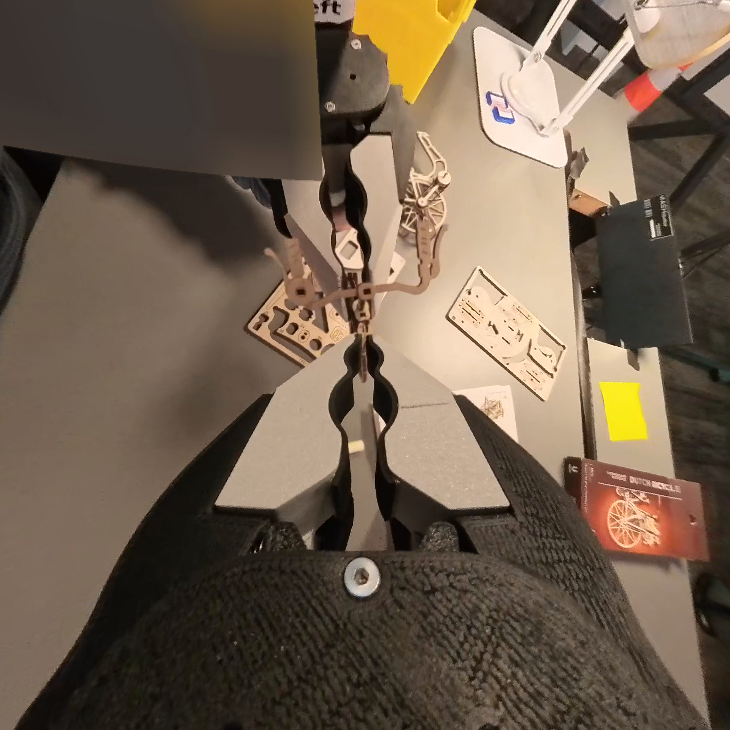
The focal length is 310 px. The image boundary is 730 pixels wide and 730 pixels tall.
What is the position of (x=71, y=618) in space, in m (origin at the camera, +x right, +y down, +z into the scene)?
(-0.190, 0.165, 0.199)

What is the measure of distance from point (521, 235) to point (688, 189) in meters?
1.791

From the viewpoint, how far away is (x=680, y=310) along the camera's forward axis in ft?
1.413

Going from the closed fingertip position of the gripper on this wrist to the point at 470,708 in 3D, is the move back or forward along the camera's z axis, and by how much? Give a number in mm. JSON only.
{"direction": "back", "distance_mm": 115}

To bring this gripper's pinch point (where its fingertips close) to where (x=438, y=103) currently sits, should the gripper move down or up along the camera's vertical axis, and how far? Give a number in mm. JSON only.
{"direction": "up", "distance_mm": 348}

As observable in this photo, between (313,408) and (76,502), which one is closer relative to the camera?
(313,408)

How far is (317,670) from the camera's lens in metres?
0.041

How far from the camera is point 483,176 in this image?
42.4 cm

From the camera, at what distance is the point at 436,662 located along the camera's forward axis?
1.63 inches

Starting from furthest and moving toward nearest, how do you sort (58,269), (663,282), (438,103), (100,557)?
(663,282)
(438,103)
(58,269)
(100,557)

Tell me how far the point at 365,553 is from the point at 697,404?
95.47 inches

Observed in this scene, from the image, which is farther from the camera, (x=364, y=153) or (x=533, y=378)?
(x=533, y=378)

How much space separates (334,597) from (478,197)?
0.476 metres

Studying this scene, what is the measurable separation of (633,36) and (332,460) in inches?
21.55

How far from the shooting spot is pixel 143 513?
0.223 metres

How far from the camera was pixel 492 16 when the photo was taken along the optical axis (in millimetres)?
1736

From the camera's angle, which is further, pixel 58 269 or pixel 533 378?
pixel 533 378

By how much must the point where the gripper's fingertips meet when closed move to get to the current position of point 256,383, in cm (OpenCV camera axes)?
(-9.4, 3.0, 11.5)

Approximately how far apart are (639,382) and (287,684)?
58.1 centimetres

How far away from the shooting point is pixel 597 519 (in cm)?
34.2

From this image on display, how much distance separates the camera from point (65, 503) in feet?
0.686

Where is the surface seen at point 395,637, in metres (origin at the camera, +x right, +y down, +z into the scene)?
(0.004, 0.039, 0.044)

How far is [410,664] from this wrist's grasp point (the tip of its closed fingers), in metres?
0.124

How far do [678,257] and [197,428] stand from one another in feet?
2.168

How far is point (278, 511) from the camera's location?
6.4 cm

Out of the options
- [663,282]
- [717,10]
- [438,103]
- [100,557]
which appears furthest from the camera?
[663,282]

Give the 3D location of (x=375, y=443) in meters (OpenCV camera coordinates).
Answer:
(0.010, 0.075, 0.293)
